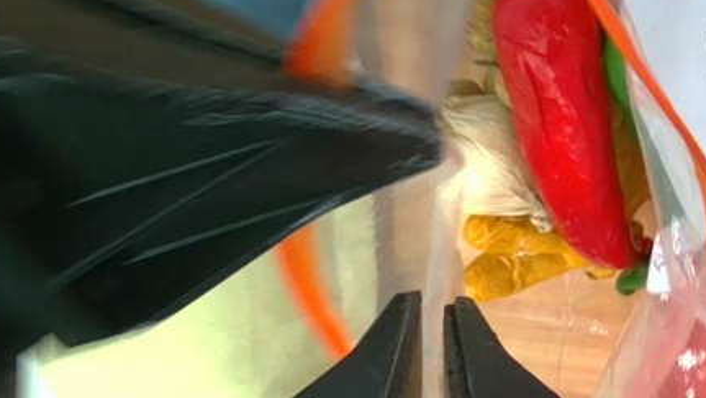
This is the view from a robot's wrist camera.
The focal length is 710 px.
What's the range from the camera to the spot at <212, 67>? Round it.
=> around 12 cm
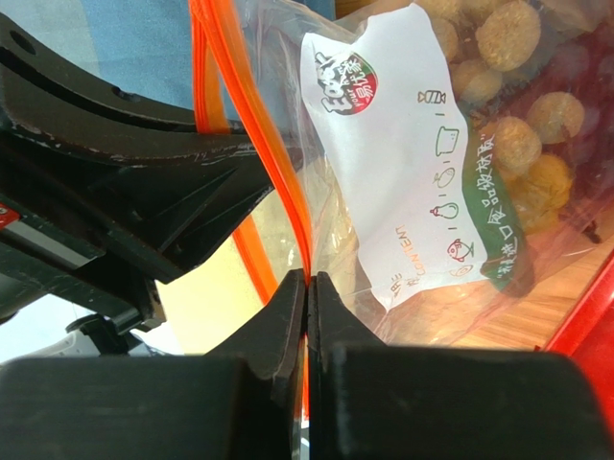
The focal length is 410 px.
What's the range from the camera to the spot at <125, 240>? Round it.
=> around 14 cm
